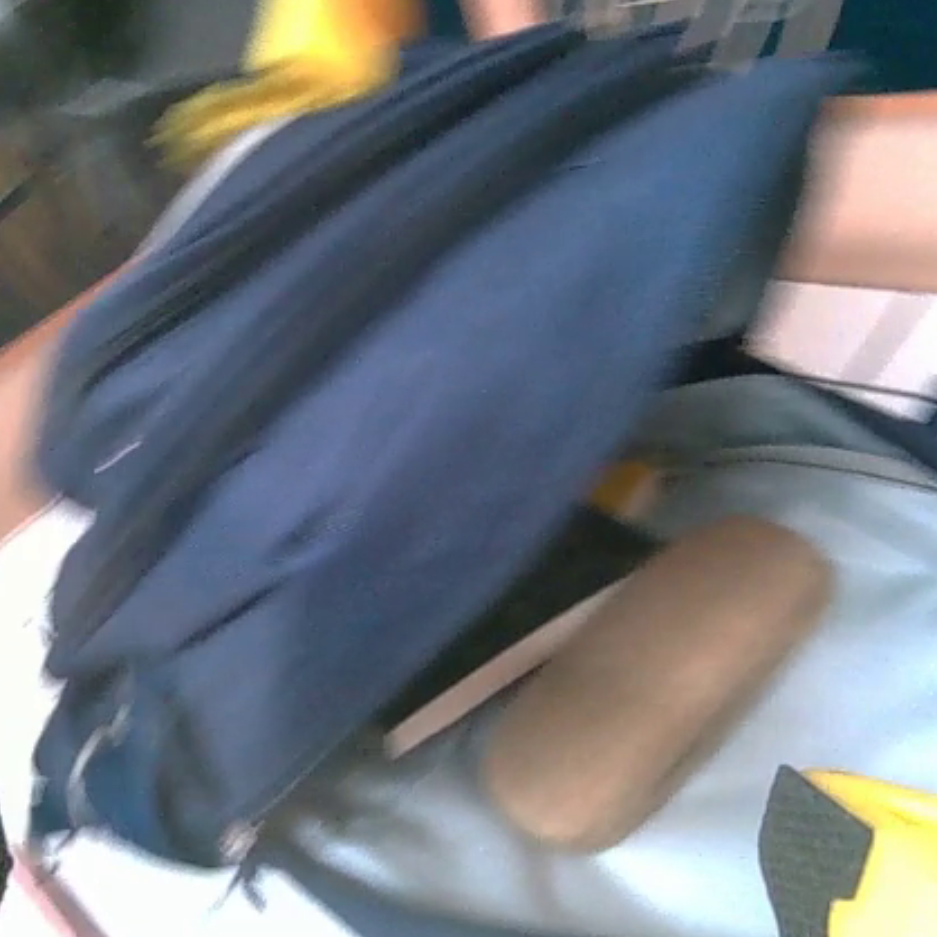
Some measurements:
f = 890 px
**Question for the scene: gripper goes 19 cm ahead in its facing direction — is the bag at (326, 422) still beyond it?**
no

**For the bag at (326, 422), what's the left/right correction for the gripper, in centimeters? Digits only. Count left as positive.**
1.0

